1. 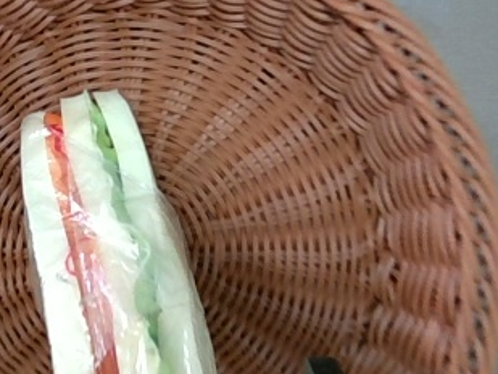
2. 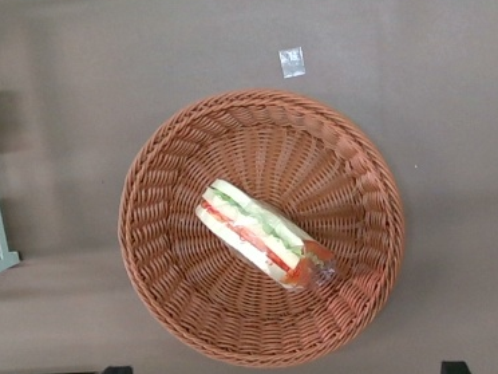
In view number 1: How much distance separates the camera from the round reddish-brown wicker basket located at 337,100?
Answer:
approximately 276 millimetres
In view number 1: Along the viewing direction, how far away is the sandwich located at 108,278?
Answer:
approximately 207 millimetres
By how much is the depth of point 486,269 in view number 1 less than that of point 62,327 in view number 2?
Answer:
414 millimetres
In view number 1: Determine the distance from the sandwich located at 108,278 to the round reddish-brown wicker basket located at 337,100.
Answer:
approximately 129 millimetres
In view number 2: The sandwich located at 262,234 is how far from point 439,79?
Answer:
approximately 252 millimetres
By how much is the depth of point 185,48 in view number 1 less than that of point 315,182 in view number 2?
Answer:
287 millimetres
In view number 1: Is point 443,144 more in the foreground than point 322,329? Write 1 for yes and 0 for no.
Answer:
1
